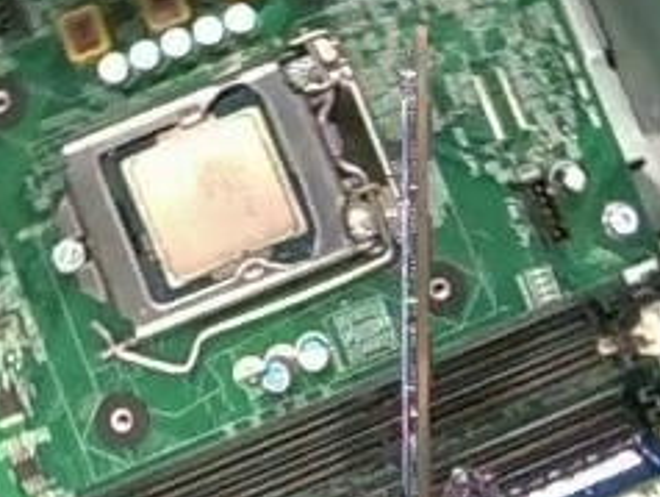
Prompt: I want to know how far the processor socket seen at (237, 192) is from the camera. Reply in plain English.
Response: The processor socket seen at (237, 192) sits 23.7 cm from the camera.

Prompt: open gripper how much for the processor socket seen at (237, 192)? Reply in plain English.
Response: The processor socket seen at (237, 192) has a width of 4.7 cm.

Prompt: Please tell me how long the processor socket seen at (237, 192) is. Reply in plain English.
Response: In the real world, the longest dimension of the processor socket seen at (237, 192) is about 6.9 cm.

